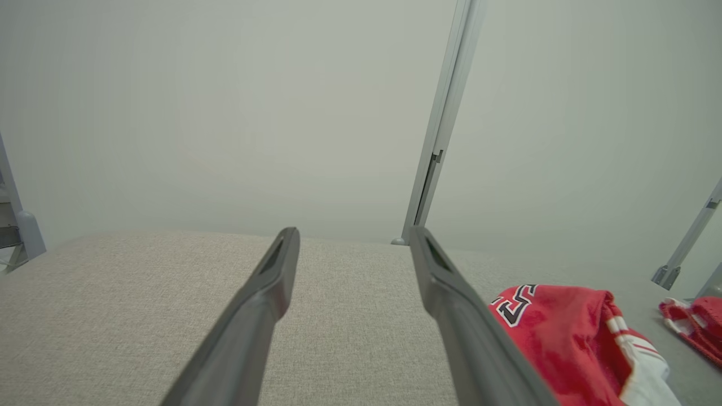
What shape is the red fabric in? It is crumpled into an irregular, folded heap.
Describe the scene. Two dark gripper fingers reach over a flat, light beige surface with a pale wall or panel behind it. A crumpled red and white garment with dark lettering or numbering lies on the right, and another red piece of fabric is partly visible at the right edge. Metal poles stand in the background.
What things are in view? In view are two gripper fingers, a beige surface, a red and white garment, another red fabric item, metal poles and a pale wall or panel.
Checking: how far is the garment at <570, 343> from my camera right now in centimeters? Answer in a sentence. I'd say 18.8 centimeters.
